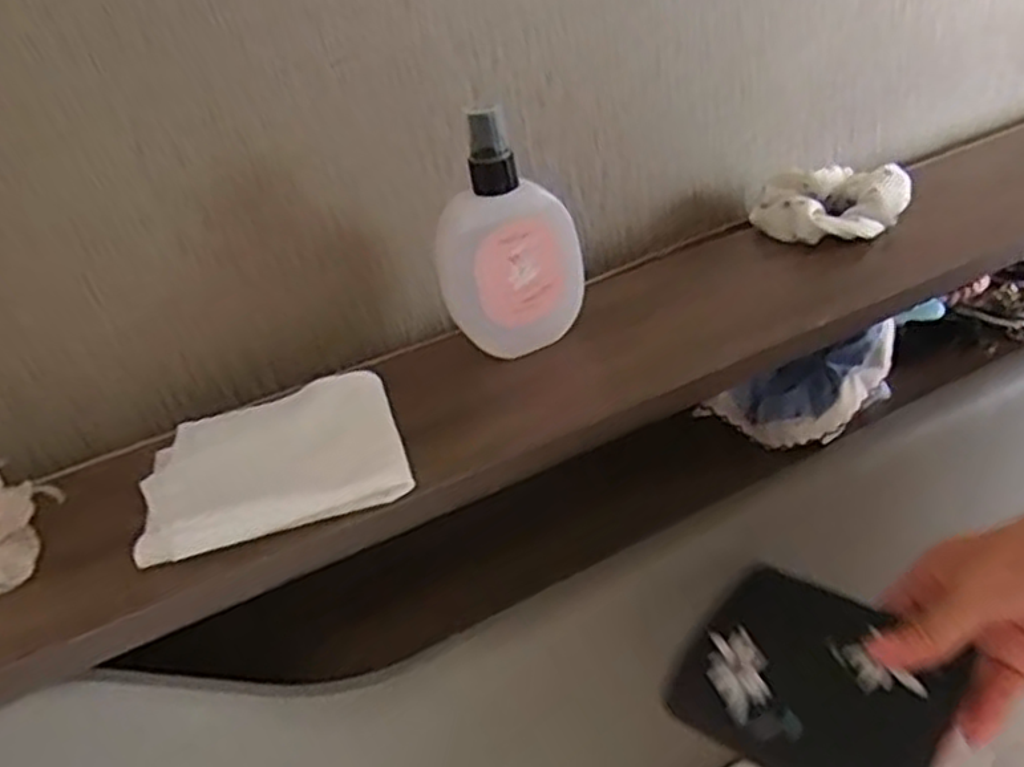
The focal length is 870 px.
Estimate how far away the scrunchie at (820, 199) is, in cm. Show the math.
Endpoints: (749, 211), (911, 197)
Physical size ≈ 9.9 cm
Apparent size = sqrt((911 - 749)^2 + (211 - 197)^2) = 163 px
Distance from the camera = focal length * physical size / apparent size = 870 * 9.9 / 163 = 52.8 cm
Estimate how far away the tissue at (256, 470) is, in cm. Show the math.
Endpoints: (132, 550), (412, 472)
Physical size ≈ 13.1 cm
Apparent size = sqrt((412 - 132)^2 + (550 - 472)^2) = 291 px
Distance from the camera = focal length * physical size / apparent size = 870 * 13.1 / 291 = 39.2 cm
